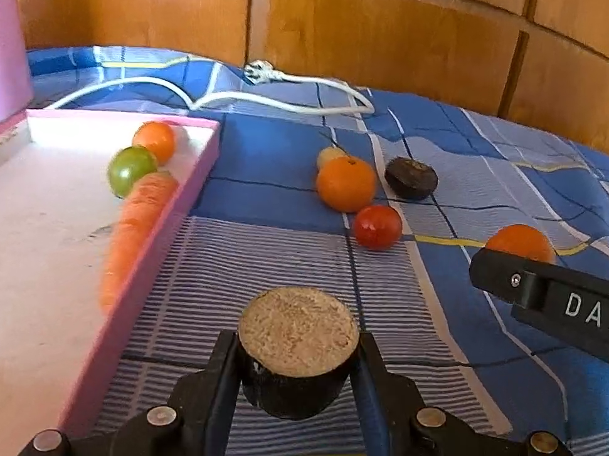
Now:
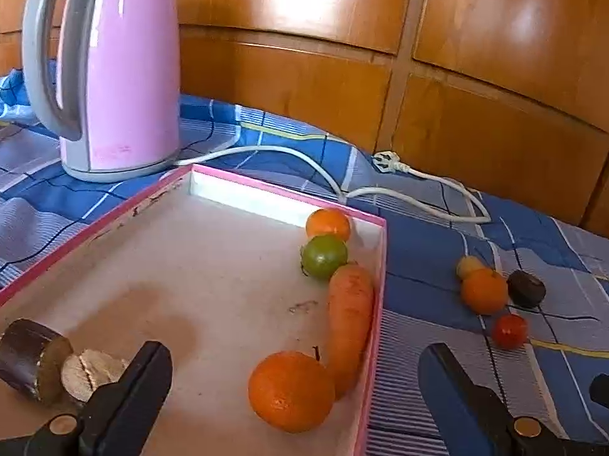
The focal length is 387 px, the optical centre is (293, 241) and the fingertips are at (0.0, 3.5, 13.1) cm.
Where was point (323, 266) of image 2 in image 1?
[129, 181]
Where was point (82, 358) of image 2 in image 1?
out of view
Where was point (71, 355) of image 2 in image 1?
out of view
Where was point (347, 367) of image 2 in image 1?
[109, 286]
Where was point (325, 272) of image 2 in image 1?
[132, 188]
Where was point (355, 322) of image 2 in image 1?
[129, 233]
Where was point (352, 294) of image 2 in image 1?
[136, 203]
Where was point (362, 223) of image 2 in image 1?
[195, 131]
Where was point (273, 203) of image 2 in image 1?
[102, 130]
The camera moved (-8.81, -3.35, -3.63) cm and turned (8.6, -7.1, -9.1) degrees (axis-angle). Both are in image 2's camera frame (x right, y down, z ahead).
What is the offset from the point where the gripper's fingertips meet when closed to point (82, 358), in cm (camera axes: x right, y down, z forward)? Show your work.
Same point in image 1: out of view, so can't triangulate
Depth ≈ 14.6 cm
Right of the camera ≈ -9.3 cm
Down from the camera ≈ 5.1 cm
Offset = (right, down, depth) − fingertips = (-9.3, 5.1, 14.6) − (0.0, 3.5, 13.1) = (-9.3, 1.6, 1.5) cm
Would the fingertips close on that exact spot? no
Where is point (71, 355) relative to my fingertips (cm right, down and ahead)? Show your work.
Same point in image 1: out of view, so can't triangulate
Depth ≈ 14.5 cm
Right of the camera ≈ -9.8 cm
Down from the camera ≈ 5.0 cm
Offset = (right, down, depth) − fingertips = (-9.8, 5.0, 14.5) − (0.0, 3.5, 13.1) = (-9.8, 1.5, 1.4) cm
Would the fingertips close on that exact spot? no
